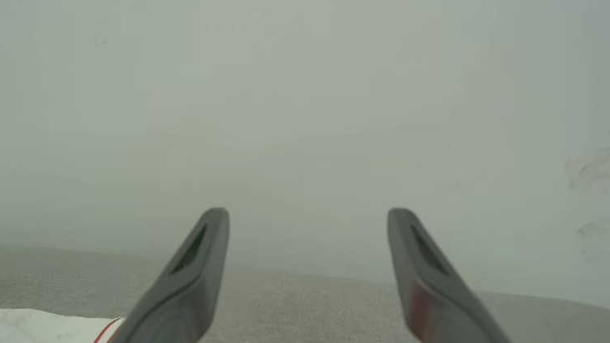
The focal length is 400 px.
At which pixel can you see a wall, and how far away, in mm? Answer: [304, 69], 572 mm
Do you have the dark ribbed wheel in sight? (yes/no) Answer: no
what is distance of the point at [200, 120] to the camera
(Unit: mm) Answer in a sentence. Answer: The point at [200, 120] sits about 610 mm away.
